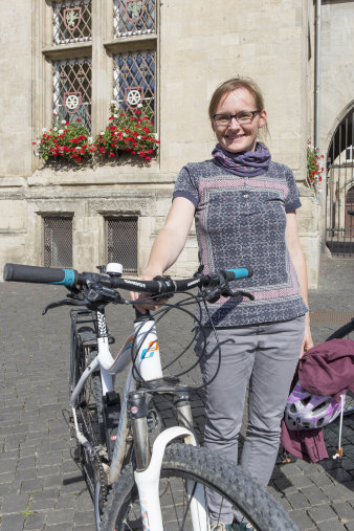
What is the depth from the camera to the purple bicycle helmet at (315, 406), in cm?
259.8
